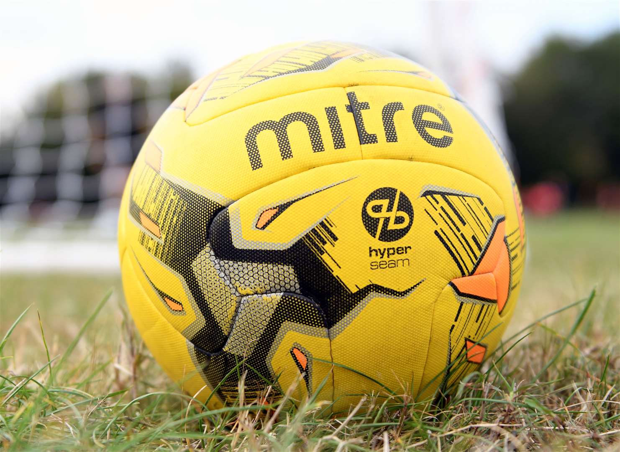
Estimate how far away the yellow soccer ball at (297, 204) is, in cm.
67.2
